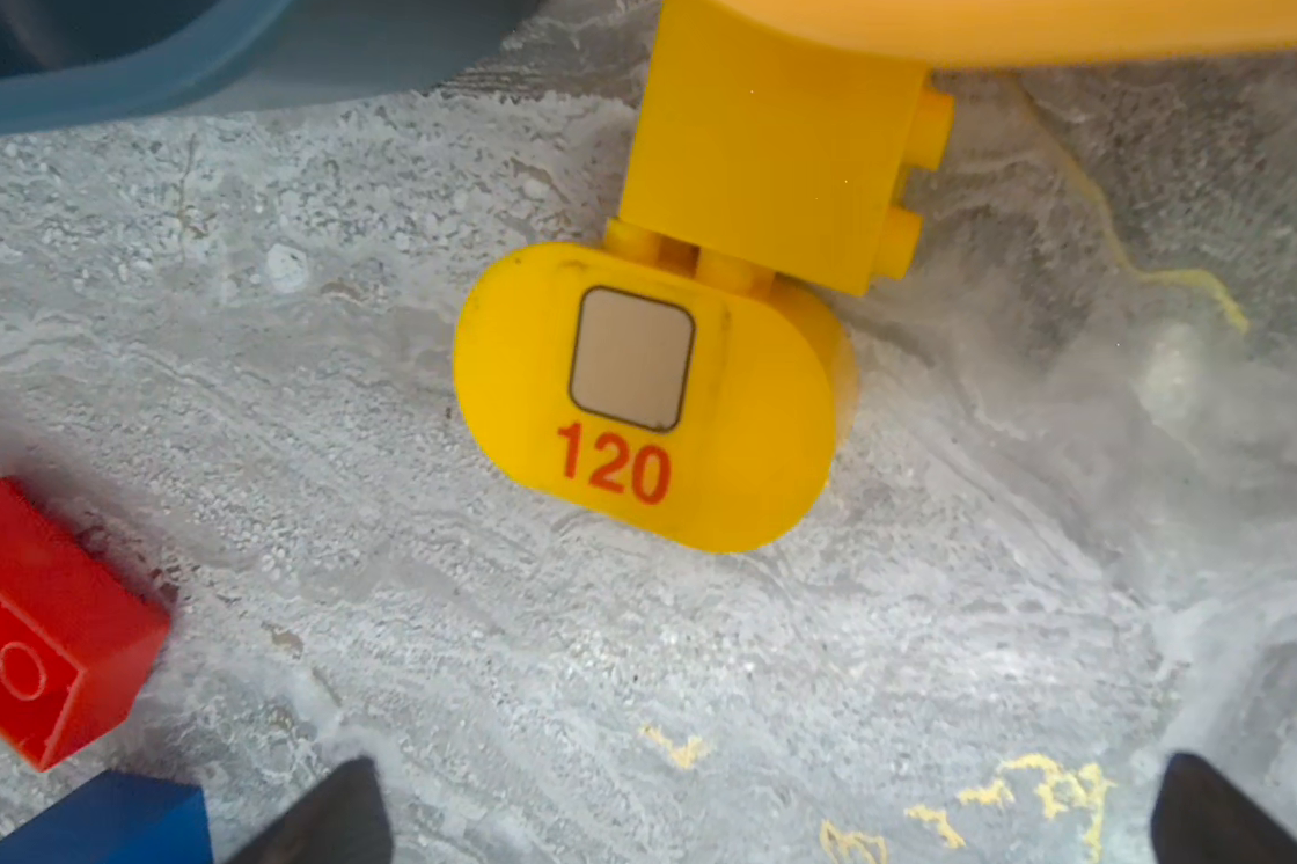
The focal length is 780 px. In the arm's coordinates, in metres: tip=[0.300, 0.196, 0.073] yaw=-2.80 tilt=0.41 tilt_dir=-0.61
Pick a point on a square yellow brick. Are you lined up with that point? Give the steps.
Square yellow brick: at (770, 149)
Going straight down, the gripper lands at: (831, 590)
Error right in the image ≈ -0.004 m
Error up in the image ≈ 0.075 m
Image right, in the arm's axes = (cos(yaw), sin(yaw)) = (cos(-2.80), sin(-2.80)) = (-0.942, -0.335)
Image up, in the arm's axes = (-sin(yaw), cos(yaw)) = (0.335, -0.942)
Move = error right × image right + error up × image up = -0.004 × (-0.942, -0.335) + 0.075 × (0.335, -0.942) = (0.029, -0.069) m
Goal = tip + move = (0.300, 0.196) + (0.029, -0.069) = (0.329, 0.127) m
Length of the move = √(0.029² + (-0.069)²) = 0.075 m
Lined up (within 0.02 m)? 0.075 ≥ 0.02, so no
